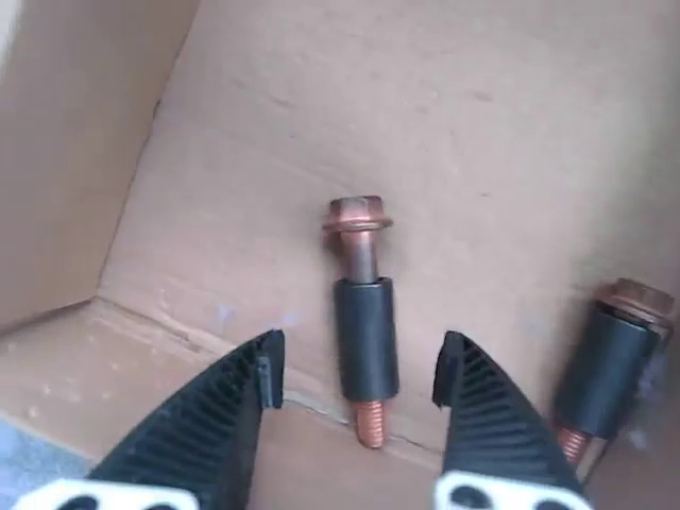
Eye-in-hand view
- What's the z-distance of pixel <219, 445> from the camera?
- 0.087m
- Point to the box floor.
- <478, 118>
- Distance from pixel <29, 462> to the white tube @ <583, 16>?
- Not in frame
- is pixel <183, 185> closer than 0.27m to the camera
- Yes
- Find a black sleeve and give the pixel.
- <363, 320>
